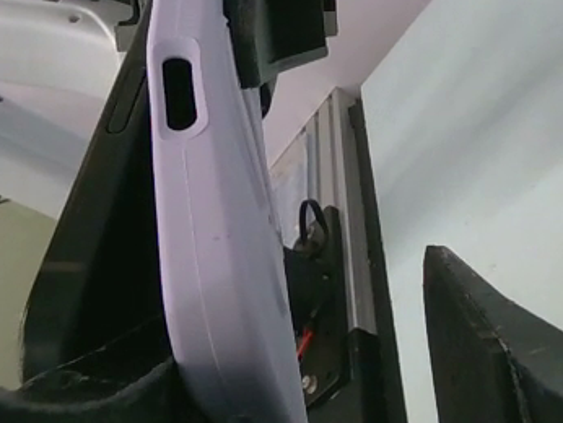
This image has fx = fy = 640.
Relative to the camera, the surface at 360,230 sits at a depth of 564 millimetres.
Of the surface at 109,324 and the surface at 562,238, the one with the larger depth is the surface at 562,238.
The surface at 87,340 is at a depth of 90 millimetres.
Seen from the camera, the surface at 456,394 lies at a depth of 104 millimetres.
